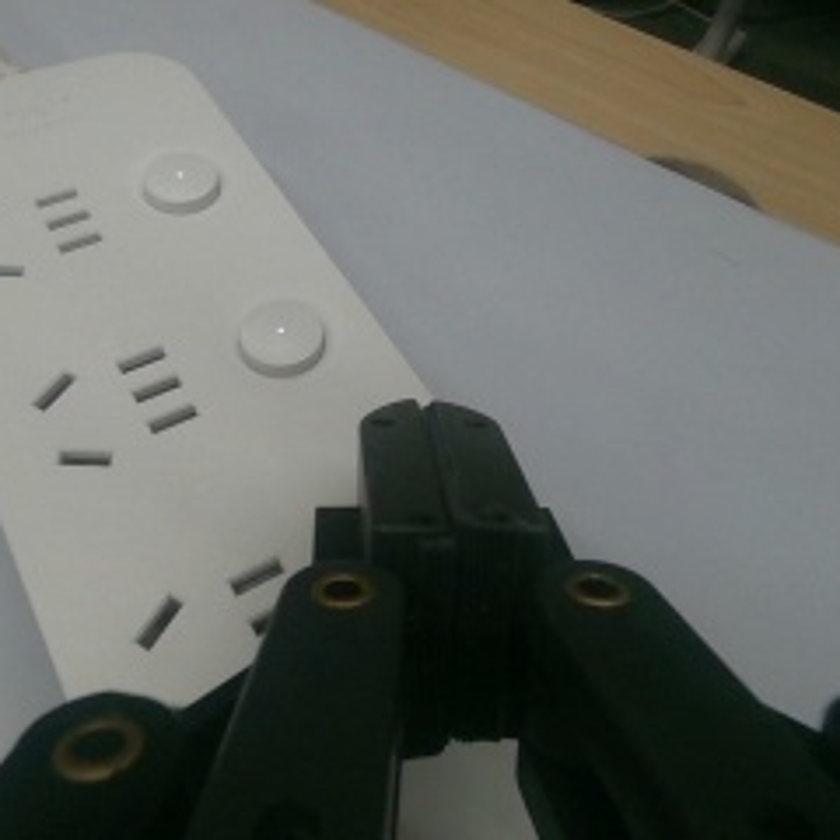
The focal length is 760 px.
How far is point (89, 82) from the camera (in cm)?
15.8
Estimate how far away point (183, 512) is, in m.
0.108
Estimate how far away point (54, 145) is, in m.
0.147
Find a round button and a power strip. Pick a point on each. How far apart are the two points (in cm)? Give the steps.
Round button: at (281, 341), depth ~ 12.4 cm
Power strip: at (173, 358), depth ~ 12.2 cm
Difference in the image plane ~ 1.7 cm
Depth difference = 12.4 - 12.2 = 0.2 cm
Straight-line distance = sqrt(difference in the image plane**2 + depth difference**2) = sqrt(1.7**2 + 0.2**2) = 1.7 cm
